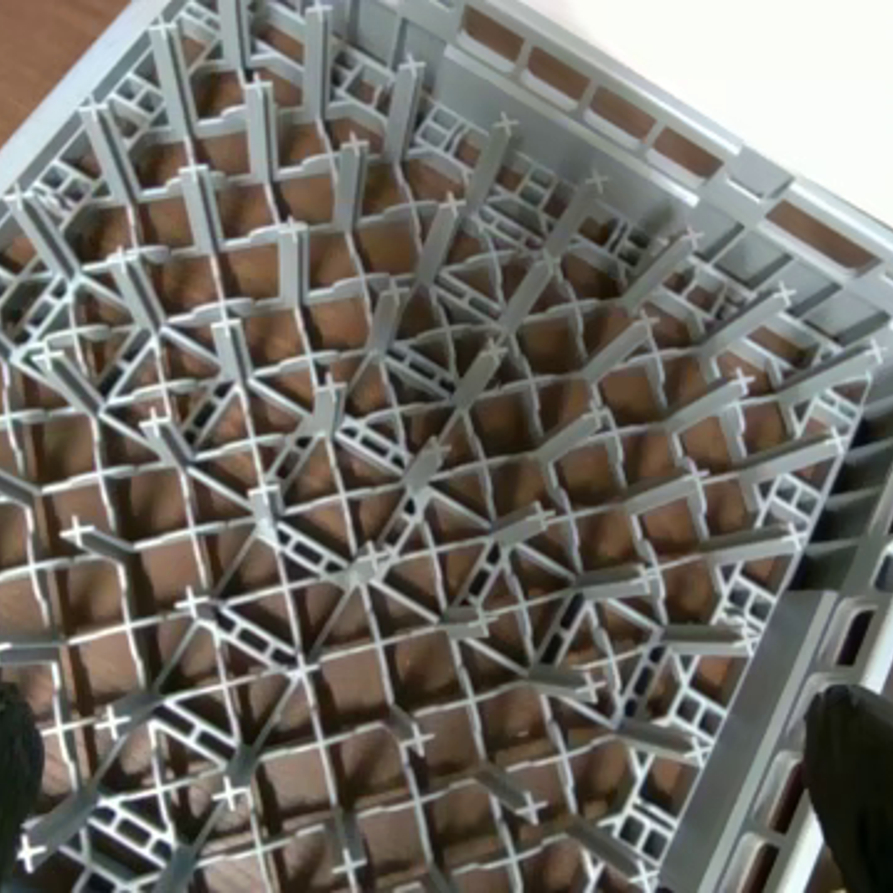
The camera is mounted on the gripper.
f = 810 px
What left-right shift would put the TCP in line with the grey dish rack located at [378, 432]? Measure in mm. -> 20 millimetres to the left to line up with the grey dish rack located at [378, 432].
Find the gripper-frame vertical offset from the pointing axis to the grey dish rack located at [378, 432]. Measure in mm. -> The up/down move of the end effector in its own frame that lines it up with the grey dish rack located at [378, 432] is 112 millimetres down.
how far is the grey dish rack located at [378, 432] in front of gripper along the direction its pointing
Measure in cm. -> Approx. 32.4 centimetres.
